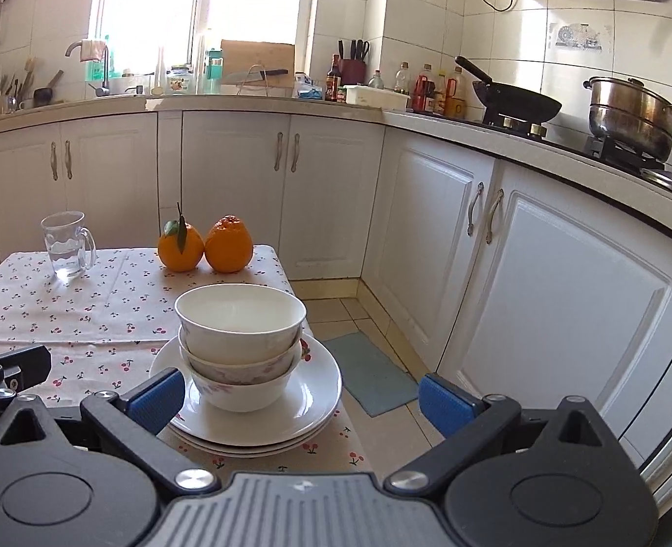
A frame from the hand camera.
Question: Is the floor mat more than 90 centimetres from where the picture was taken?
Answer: Yes

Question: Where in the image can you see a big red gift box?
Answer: I'd need a view that shows the big red gift box, and this one doesn't.

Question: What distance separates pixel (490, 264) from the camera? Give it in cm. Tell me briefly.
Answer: The camera is 86.5 centimetres from pixel (490, 264).

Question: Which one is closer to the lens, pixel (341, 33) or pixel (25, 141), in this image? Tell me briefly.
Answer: Pixel (25, 141), it seems.

